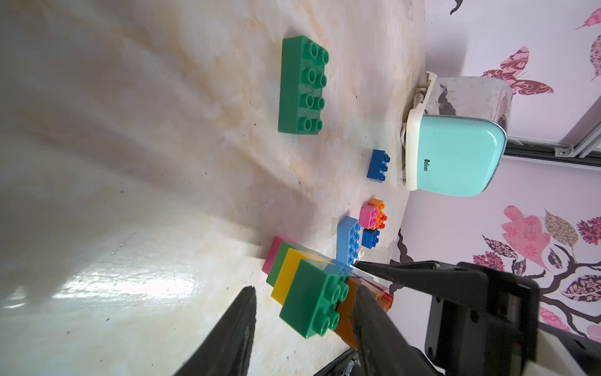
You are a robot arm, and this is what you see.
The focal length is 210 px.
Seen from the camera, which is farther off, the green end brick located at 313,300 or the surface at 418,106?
The surface at 418,106

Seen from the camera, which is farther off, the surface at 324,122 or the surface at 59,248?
The surface at 324,122

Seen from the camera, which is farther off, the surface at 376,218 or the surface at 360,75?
The surface at 376,218

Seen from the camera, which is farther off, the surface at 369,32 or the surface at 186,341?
The surface at 369,32

